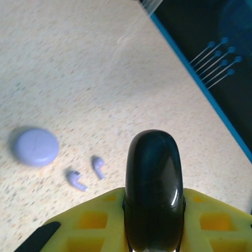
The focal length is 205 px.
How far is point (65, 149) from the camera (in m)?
0.28
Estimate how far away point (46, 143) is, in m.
0.25
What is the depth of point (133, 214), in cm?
6.4
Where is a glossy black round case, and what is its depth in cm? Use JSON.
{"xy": [153, 183], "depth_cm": 6.5}
